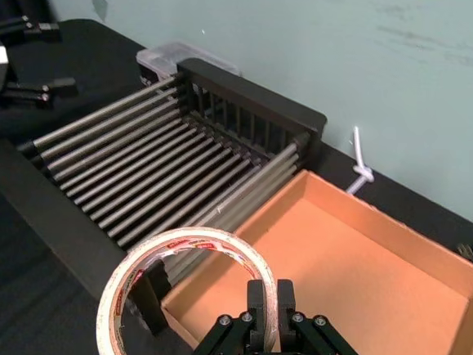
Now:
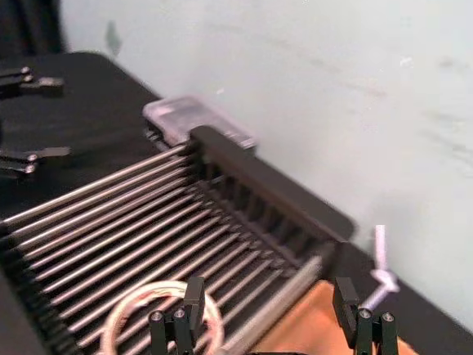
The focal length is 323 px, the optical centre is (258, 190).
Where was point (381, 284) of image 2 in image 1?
[360, 175]
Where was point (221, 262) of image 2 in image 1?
[218, 169]
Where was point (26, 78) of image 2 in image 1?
[28, 25]
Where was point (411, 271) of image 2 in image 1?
[385, 163]
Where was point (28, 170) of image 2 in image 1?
[44, 98]
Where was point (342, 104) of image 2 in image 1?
[307, 17]
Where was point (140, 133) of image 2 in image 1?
[136, 82]
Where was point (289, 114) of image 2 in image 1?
[264, 38]
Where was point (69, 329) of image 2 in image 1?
[99, 224]
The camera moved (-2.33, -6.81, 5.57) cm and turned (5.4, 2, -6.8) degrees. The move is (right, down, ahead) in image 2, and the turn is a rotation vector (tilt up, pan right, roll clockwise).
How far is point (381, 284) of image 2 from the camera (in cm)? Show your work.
Match in image 1: (360, 175)
Lens distortion: small
Without the rotation = (360, 175) rotated by (-5.4, -2, 6.8) degrees = (347, 217)
Shift in y = 217 - 284 = -67 px
Pixels from centre = 217 - 190 = 27 px
Depth = (focal length * move down - pixels from centre * move ahead) / shift = (323 * (-6.81) - 27 * 5.57) / (-67) = (-2199.63 - 150.39) / (-67) = -2350.02 / (-67) = 35.1 cm
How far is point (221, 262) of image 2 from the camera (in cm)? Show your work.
Match in image 1: (218, 169)
Lens distortion: small
Without the rotation = (218, 169) rotated by (-5.4, -2, 6.8) degrees = (208, 194)
Shift in y = 194 - 262 = -68 px
Pixels from centre = 194 - 190 = 4 px
Depth = (focal length * move down - pixels from centre * move ahead) / shift = (323 * (-6.81) - 4 * 5.57) / (-68) = (-2199.63 - 22.28) / (-68) = -2221.91 / (-68) = 32.7 cm
